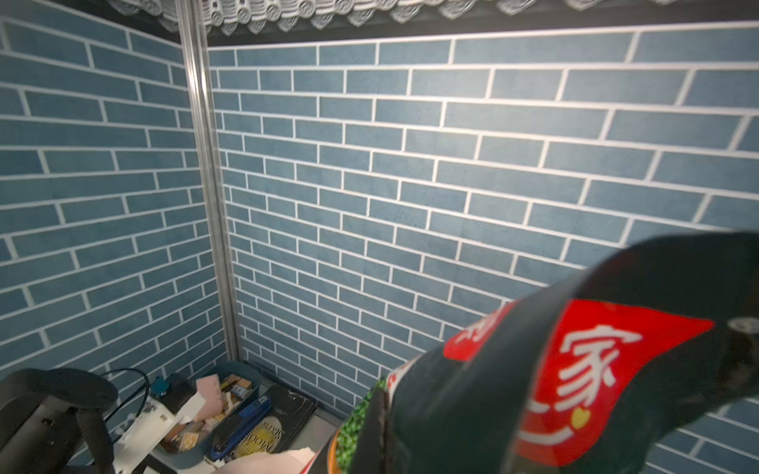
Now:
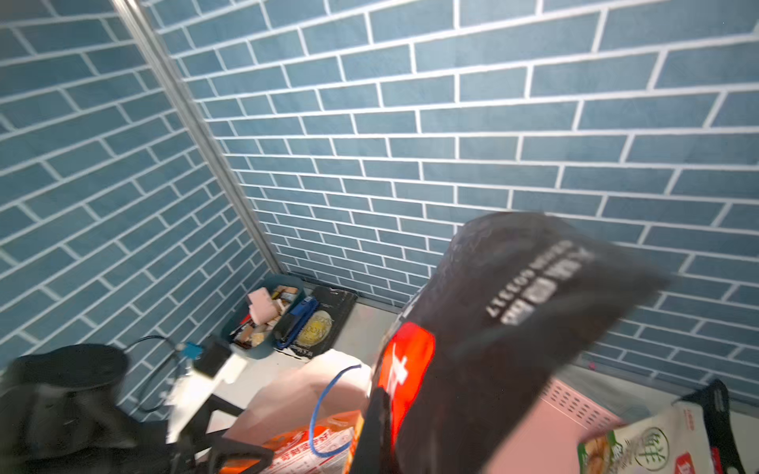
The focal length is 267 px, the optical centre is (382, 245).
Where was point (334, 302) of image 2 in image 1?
[289, 409]
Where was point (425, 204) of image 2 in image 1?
[411, 331]
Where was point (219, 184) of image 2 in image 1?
[212, 256]
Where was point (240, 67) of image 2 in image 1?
[279, 176]
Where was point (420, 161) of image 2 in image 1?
[415, 294]
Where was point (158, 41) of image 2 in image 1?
[214, 135]
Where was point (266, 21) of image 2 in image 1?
[316, 156]
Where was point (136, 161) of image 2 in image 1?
[145, 221]
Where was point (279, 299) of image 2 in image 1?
[228, 392]
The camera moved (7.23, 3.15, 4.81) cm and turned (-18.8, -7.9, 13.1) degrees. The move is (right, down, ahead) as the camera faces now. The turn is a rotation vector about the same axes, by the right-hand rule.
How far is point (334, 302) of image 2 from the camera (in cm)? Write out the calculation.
Same point in image 1: (289, 409)
Lens distortion: small, but non-square pixels can throw off triangulation
Depth ≈ 80.2 cm
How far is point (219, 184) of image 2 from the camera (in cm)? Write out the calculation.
Same point in image 1: (212, 256)
Lens distortion: small
Corrected for the turn = (212, 256) rotated by (18.8, 7.9, -13.1) degrees = (254, 202)
Parallax in x = 254 - 219 = 35 px
Pixels from centre = 254 - 382 = -128 px
Depth = (focal length * move right - pixels from centre * move ahead) / parallax = (267 * 7.23 - (-128) * 4.81) / 35 = (1930.41 - (-615.68)) / 35 = 2546.09 / 35 = 72.7 cm
